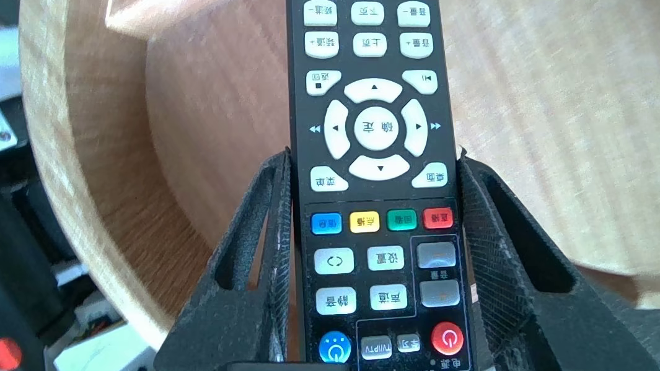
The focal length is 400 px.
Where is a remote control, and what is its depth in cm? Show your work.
Pixel: (379, 236)
Edges: (293, 176), (455, 163)
Span in the image = √((455 − 293)² + (176 − 163)²) = 163 px
Physical span ≈ 4.6 cm
Depth = focal length × physical span / span in the image = 400 × 4.6 / 163 = 11.3 cm
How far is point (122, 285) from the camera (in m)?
0.21
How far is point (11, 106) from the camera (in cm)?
53.3
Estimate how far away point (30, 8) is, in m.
0.20
